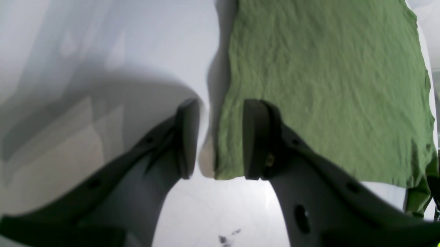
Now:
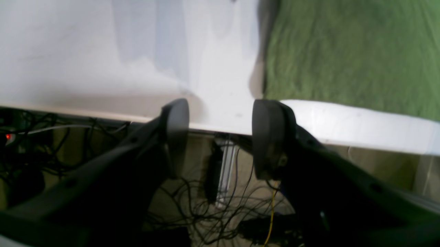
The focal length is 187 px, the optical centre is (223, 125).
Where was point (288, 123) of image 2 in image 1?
on the gripper
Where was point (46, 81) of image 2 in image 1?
out of view
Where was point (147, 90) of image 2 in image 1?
out of view
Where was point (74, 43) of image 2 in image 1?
out of view
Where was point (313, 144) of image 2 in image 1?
on the gripper
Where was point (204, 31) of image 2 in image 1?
out of view
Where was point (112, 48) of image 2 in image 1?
out of view
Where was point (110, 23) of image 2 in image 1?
out of view
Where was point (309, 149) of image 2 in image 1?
on the gripper
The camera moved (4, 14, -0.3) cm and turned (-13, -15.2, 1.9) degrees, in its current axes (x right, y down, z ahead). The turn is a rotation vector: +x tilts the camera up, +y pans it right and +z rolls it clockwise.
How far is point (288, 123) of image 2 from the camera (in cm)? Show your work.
Same point in image 1: it moves with the camera, so can't triangulate
Estimated depth: about 8.1 cm
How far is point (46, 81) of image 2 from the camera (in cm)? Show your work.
Same point in image 1: out of view, so can't triangulate
Estimated depth: about 11.1 cm
